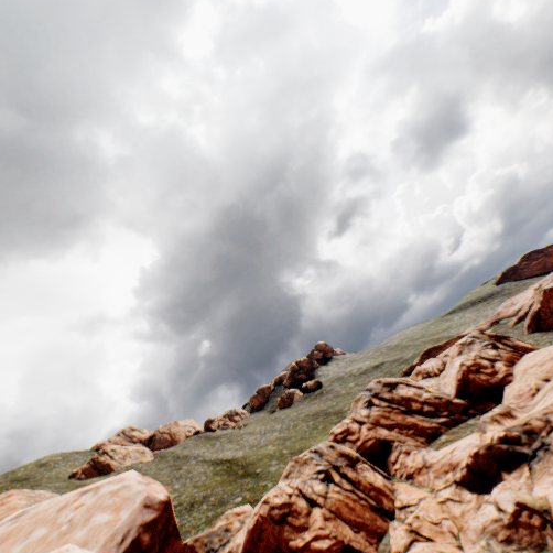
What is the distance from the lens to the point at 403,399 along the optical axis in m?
45.9

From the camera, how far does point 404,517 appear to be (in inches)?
1213

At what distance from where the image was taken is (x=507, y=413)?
3529 cm

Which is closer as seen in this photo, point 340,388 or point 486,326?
point 486,326

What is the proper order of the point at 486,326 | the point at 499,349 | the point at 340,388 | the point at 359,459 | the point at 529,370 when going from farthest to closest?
the point at 340,388
the point at 486,326
the point at 499,349
the point at 529,370
the point at 359,459

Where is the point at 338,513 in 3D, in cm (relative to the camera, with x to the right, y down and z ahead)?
(465, 1855, 2966)

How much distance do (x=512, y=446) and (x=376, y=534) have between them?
40.8ft

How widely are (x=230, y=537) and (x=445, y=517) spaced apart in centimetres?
1939

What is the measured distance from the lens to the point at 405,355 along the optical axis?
275ft

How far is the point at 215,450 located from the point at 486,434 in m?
54.2

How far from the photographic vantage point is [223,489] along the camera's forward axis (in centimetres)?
5282

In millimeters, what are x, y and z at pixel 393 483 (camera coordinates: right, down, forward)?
(10821, 19428, 36019)

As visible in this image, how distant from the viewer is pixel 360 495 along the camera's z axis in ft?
105

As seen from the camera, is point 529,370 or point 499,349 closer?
point 529,370

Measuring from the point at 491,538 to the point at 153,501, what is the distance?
71.0 ft

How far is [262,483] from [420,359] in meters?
39.0

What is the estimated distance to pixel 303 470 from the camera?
34.3 m

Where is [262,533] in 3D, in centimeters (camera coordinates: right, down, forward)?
(-125, 1921, 2790)

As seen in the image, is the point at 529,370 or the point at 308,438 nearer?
the point at 529,370

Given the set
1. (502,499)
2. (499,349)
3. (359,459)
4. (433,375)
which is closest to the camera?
(502,499)

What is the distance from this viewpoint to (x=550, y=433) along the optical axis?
28.6 m

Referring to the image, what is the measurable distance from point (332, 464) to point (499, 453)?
1320cm

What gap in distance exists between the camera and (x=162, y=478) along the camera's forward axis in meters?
64.4
